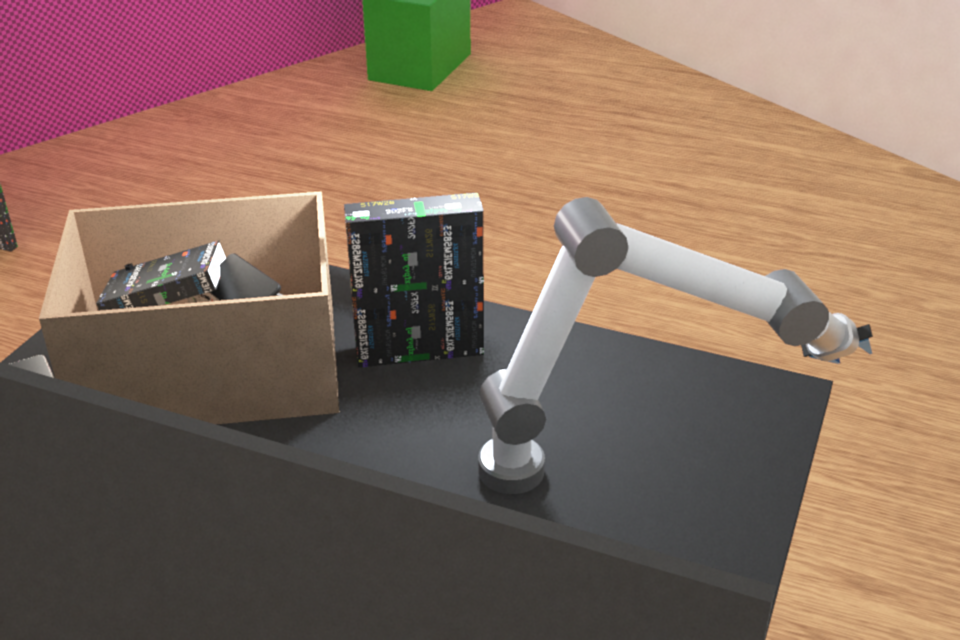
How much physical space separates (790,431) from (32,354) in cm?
121.8

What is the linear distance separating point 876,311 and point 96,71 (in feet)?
9.813

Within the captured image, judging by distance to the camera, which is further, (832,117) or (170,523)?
(832,117)

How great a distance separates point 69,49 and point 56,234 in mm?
864

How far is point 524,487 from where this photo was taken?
64.95 inches

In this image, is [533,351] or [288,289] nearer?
[533,351]

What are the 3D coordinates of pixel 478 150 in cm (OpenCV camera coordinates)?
(-0.6, -64.0, 442.8)

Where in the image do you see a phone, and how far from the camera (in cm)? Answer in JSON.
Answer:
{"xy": [243, 281], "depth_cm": 176.7}

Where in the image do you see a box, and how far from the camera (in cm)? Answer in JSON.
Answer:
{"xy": [416, 278], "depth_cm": 181.2}

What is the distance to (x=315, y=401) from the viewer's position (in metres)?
1.785

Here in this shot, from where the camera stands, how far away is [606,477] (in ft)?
5.528

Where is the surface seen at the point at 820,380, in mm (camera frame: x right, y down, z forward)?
(540, 96, 1862)

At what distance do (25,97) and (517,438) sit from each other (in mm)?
3428

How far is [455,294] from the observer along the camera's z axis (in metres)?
1.841

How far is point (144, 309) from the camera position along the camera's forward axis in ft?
5.407

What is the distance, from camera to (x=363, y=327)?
184.9cm

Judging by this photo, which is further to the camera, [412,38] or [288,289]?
[412,38]

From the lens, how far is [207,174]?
428.6cm

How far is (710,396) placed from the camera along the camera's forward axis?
6.008 feet
